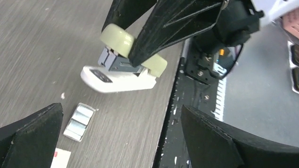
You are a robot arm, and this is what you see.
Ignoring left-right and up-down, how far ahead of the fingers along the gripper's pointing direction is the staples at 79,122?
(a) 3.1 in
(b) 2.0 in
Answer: a
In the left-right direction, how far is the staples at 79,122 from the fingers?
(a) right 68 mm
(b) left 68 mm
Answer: b
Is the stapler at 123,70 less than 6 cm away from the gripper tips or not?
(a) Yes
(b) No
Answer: a
